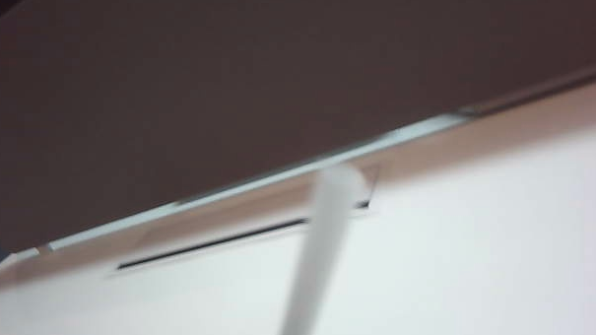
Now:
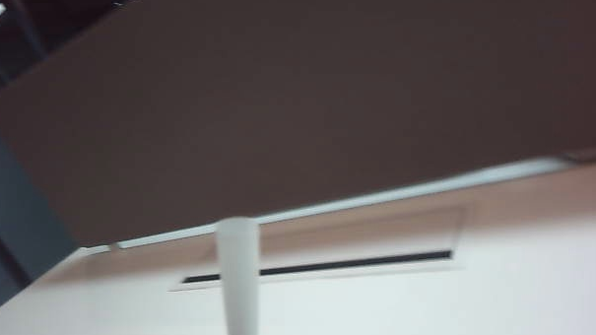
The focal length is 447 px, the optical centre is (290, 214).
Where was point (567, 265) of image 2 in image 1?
[464, 199]
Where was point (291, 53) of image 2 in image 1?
[203, 29]
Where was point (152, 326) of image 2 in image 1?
[87, 313]
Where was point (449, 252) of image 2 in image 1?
[366, 205]
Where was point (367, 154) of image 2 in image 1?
[288, 125]
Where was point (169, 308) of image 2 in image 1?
[104, 295]
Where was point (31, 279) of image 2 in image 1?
out of view
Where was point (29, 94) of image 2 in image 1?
out of view
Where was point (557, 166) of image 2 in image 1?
[457, 121]
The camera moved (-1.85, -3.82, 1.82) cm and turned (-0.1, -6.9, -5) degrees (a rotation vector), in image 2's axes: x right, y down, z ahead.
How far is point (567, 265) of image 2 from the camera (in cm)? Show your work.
Match in image 1: (464, 199)
Lens distortion: small
With the camera's turn undone = (464, 199) rotated by (0.1, 6.9, 5) degrees = (530, 216)
Parallax in y = 216 - 265 = -49 px
Pixels from centre = 216 - 214 = 2 px
Depth = (focal length * move down - pixels from centre * move ahead) / parallax = (447 * (-3.82) - 2 * 1.82) / (-49) = (-1707.54 - 3.64) / (-49) = -1711.18 / (-49) = 34.9 cm
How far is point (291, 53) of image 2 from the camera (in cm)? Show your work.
Match in image 1: (203, 29)
Lens distortion: small
With the camera's turn undone = (203, 29) rotated by (0.1, 6.9, 5) degrees = (274, 26)
Parallax in y = 26 - 53 = -27 px
Pixels from centre = 26 - 214 = -188 px
Depth = (focal length * move down - pixels from centre * move ahead) / parallax = (447 * (-3.82) - (-188) * 1.82) / (-27) = (-1707.54 - (-342.16)) / (-27) = -1365.38 / (-27) = 50.6 cm
